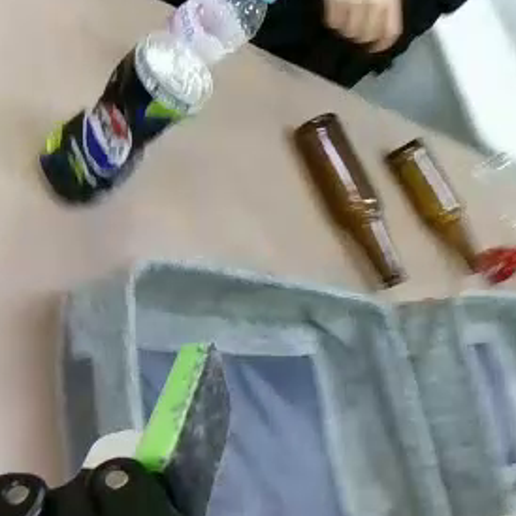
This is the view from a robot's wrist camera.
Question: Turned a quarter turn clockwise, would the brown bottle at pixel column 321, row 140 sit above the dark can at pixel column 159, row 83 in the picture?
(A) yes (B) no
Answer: (B) no

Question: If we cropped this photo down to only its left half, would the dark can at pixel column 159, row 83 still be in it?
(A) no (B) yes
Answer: (B) yes

